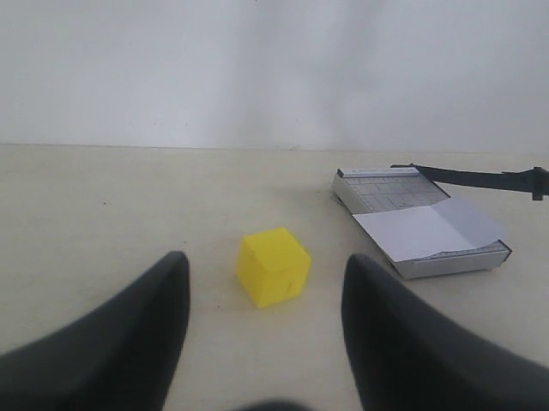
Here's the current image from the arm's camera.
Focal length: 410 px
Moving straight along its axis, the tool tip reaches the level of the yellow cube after 29.4 cm.
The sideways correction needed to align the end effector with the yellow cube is 0.9 cm right.
